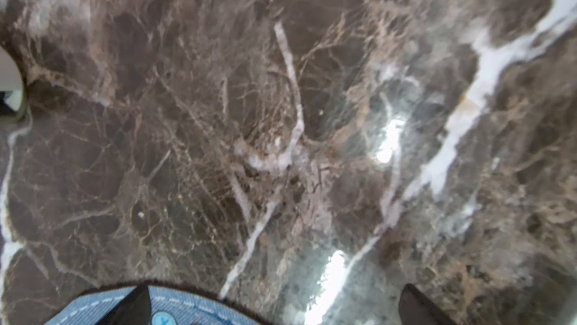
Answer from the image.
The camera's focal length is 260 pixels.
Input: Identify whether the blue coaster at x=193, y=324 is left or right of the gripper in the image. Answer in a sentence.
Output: The blue coaster at x=193, y=324 is positioned to the gripper's left.
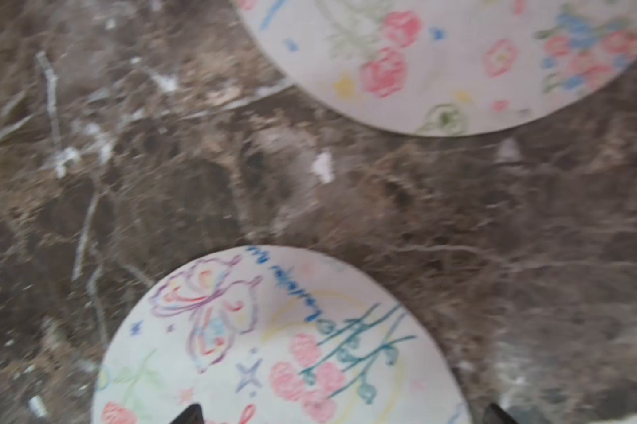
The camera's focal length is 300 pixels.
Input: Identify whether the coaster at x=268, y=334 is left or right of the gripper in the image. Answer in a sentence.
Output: The coaster at x=268, y=334 is positioned to the gripper's left.
